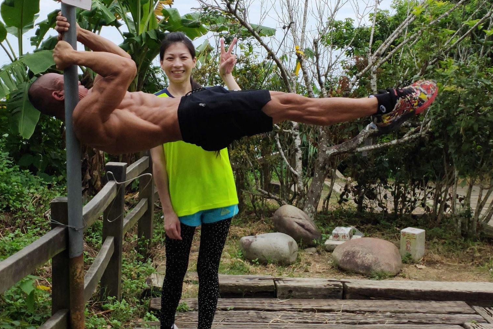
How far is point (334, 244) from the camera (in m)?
6.723
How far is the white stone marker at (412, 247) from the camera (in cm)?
648.0
